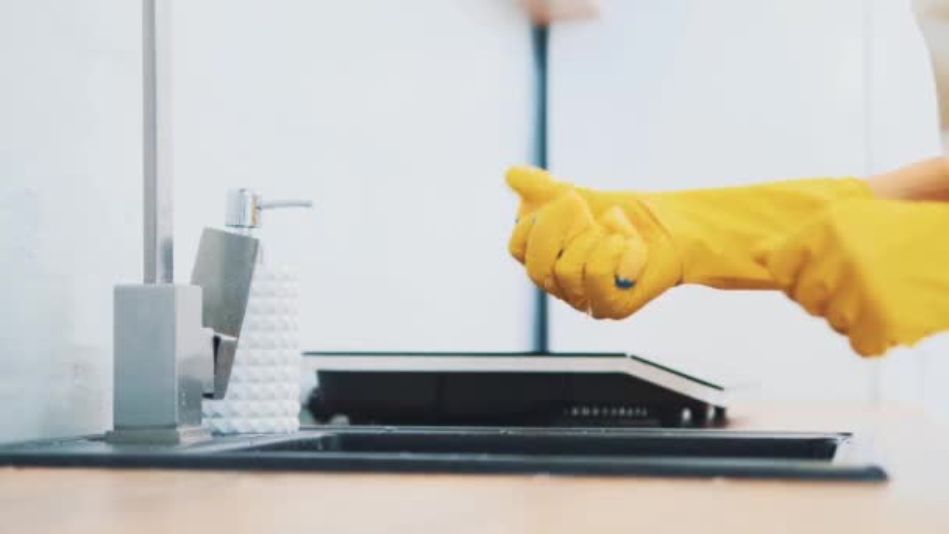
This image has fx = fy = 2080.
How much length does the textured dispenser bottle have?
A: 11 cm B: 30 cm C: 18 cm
C
